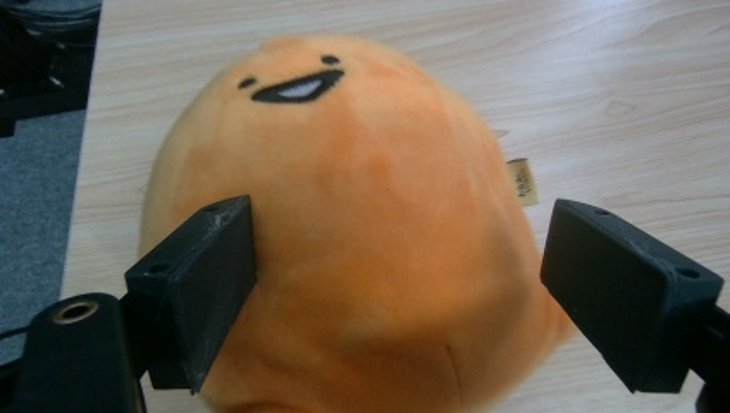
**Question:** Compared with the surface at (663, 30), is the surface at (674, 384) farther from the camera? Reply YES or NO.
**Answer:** NO

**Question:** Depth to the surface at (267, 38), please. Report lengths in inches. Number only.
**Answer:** 9.7

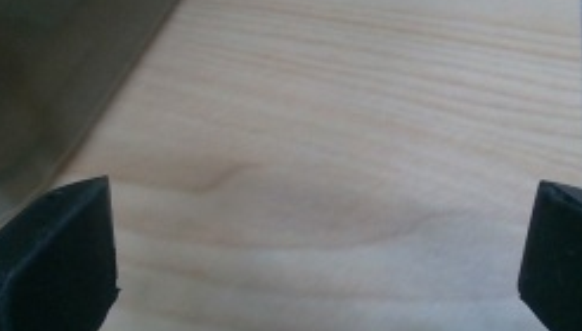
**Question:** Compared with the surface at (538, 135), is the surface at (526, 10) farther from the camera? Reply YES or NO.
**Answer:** YES

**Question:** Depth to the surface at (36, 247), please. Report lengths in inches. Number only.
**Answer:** 2.5

